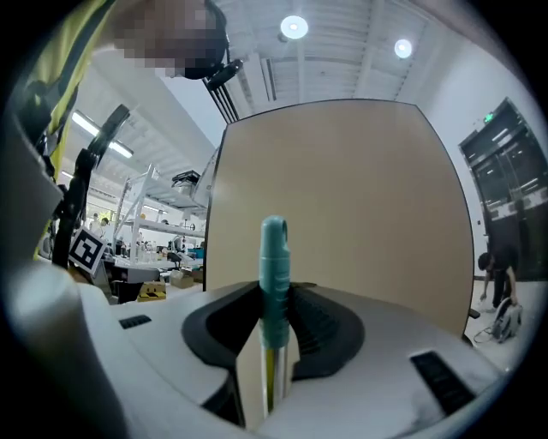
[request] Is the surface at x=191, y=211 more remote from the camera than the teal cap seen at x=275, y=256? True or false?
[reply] True.
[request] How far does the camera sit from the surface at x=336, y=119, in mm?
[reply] 372 mm.
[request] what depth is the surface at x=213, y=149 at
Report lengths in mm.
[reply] 1651 mm.
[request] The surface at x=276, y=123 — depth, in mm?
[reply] 441 mm.
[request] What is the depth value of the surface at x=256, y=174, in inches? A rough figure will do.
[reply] 16 in.
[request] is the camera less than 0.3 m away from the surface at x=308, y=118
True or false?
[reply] False.
